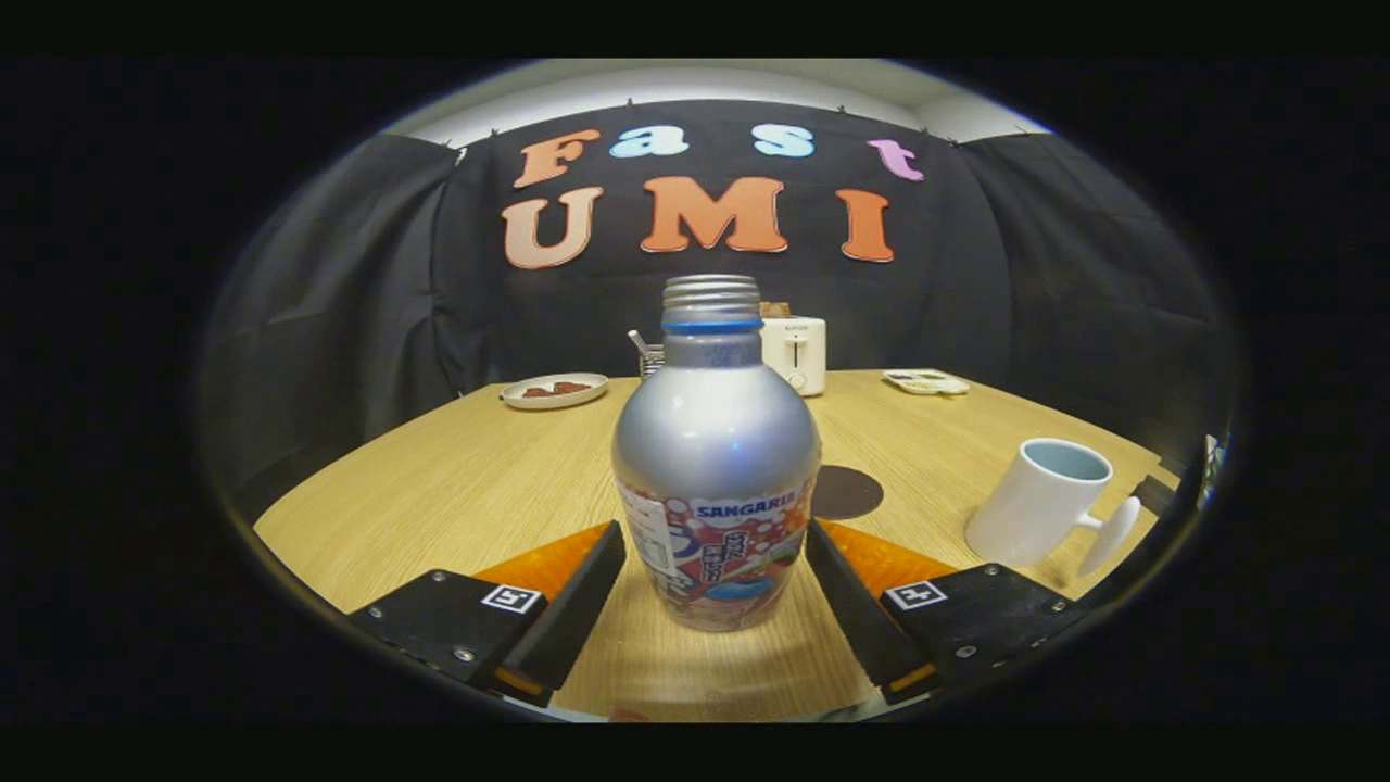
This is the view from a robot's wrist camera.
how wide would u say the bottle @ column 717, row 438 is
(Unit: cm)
6.1 cm
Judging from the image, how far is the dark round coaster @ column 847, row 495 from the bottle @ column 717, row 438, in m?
0.176 m
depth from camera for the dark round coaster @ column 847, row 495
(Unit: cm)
22.4 cm
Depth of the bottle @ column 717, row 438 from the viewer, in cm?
9.0 cm
